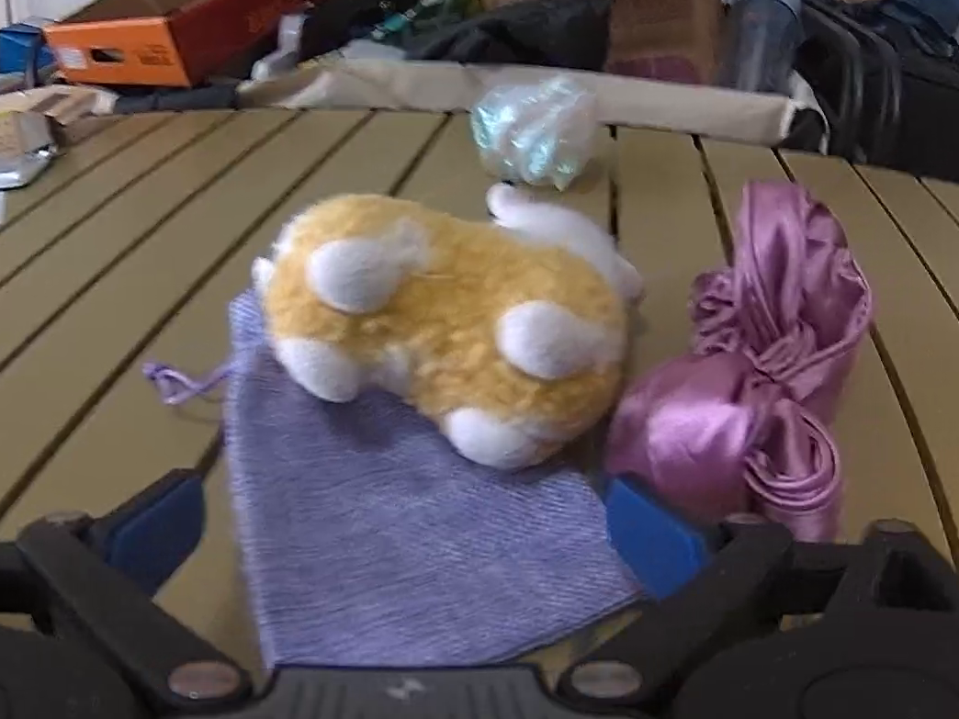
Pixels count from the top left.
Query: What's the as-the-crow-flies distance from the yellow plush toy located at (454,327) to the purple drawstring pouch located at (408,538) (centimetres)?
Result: ~5.7 cm
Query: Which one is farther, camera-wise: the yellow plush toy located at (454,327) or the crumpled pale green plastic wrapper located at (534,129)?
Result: the crumpled pale green plastic wrapper
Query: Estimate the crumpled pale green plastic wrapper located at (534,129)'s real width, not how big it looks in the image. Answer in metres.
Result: ~0.067 m
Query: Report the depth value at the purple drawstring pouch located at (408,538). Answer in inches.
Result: ~6.8 in
